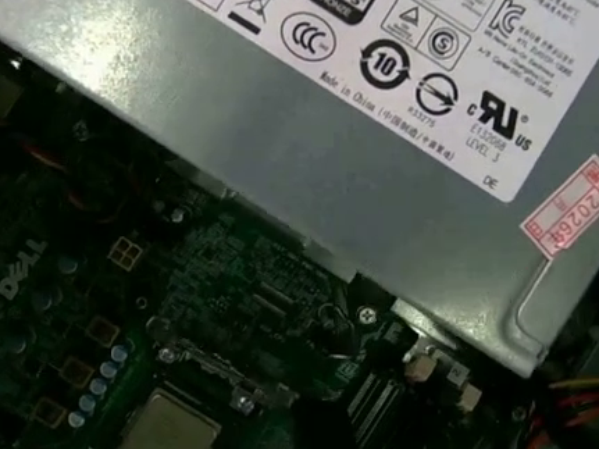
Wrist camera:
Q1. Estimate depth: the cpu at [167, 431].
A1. That's 21 centimetres.

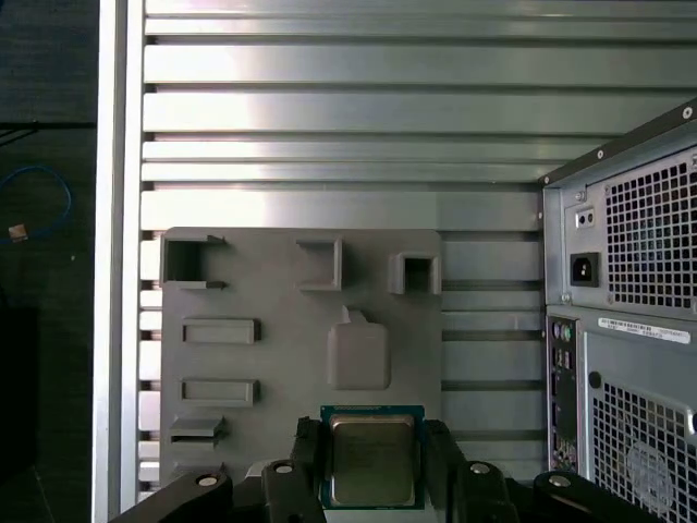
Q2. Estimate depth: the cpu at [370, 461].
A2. That's 15 centimetres.

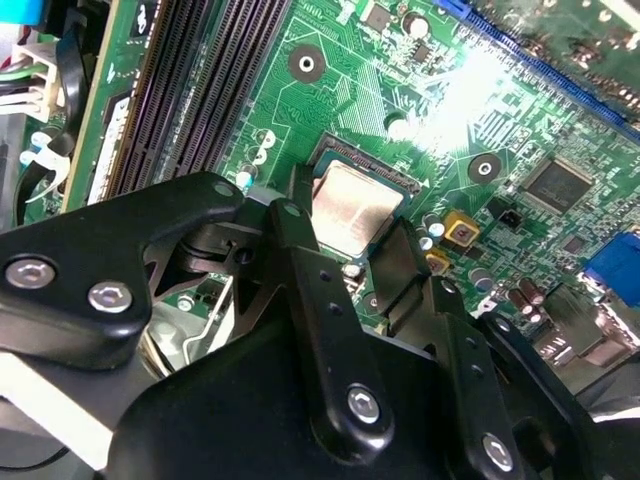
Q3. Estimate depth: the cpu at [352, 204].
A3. That's 14 centimetres.

